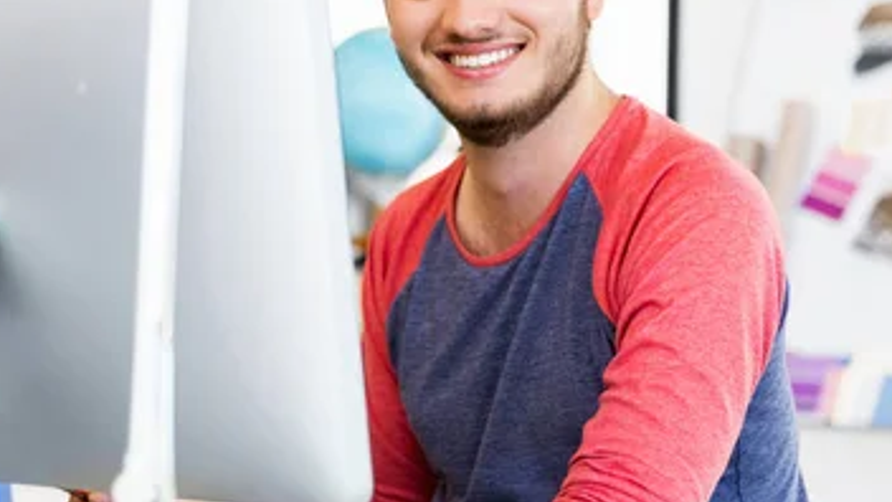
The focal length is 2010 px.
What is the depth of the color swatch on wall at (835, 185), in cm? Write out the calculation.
Edge pixels: (851, 152), (818, 216)
Physical span ≈ 13.4 cm
Apparent span = √((851 − 818)² + (216 − 152)²) = 72 px
Distance = focal length × physical span / apparent span = 2010 × 13.4 / 72 = 374.1 cm
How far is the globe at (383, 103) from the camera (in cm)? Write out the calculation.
Edge pixels: (380, 27), (380, 177)
Physical span ≈ 31.3 cm
Apparent span = 177 − 27 = 150 px
Distance = focal length × physical span / apparent span = 2010 × 31.3 / 150 = 419.4 cm
